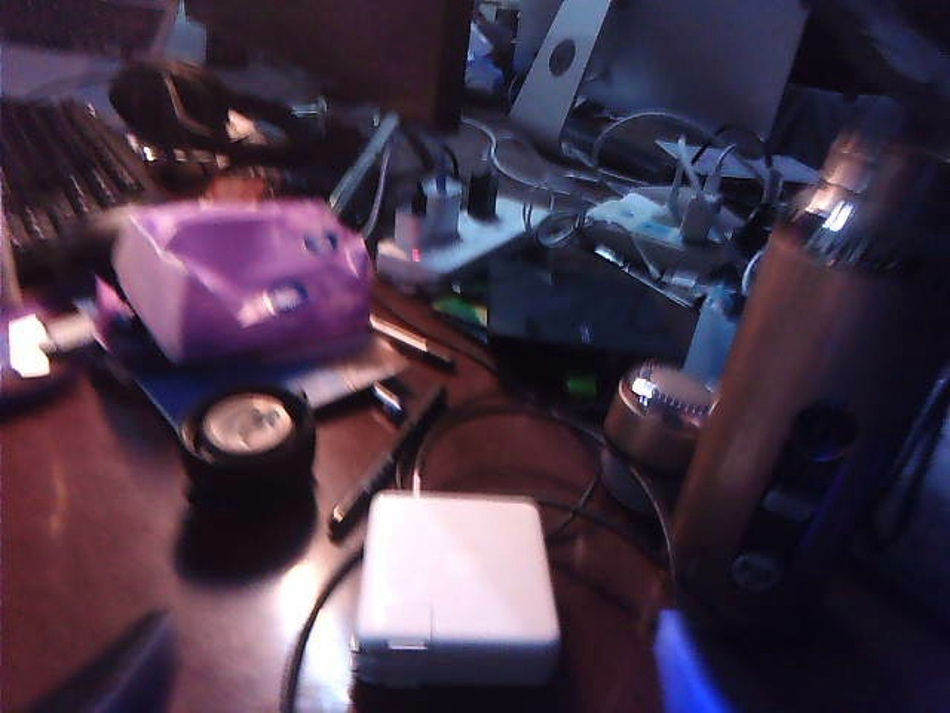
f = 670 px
Prompt: If the wrist camera were aimed at the cap at (247, 434), which way should it pan to aim at the adapter at (456, 587), left or right?
Response: right

Prompt: Put a dot at the midpoint of the cap at (247, 434) and the adapter at (456, 587): is the cap at (247, 434) to the dot's left or right?
Response: left

